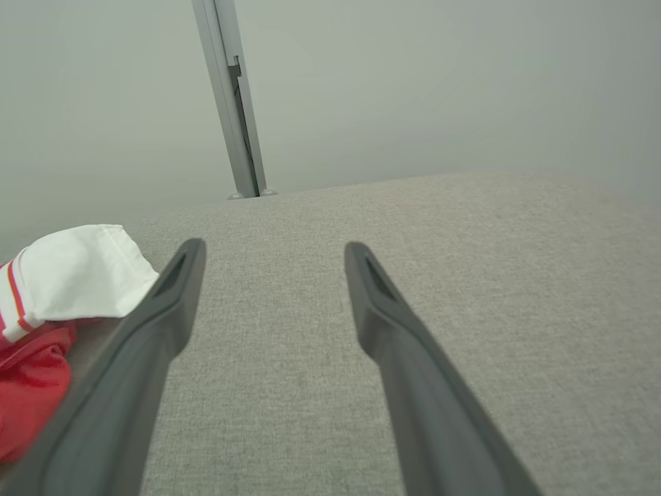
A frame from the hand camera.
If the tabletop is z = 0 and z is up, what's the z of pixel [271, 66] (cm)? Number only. 10.7
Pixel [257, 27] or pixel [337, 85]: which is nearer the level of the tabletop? pixel [337, 85]
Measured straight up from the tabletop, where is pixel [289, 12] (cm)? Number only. 18.3
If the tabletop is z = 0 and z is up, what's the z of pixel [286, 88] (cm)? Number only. 6.9
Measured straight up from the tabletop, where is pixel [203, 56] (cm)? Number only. 14.0
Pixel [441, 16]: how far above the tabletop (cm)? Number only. 14.7
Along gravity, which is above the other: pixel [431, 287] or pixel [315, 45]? pixel [315, 45]
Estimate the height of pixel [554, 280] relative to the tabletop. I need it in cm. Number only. 0.0
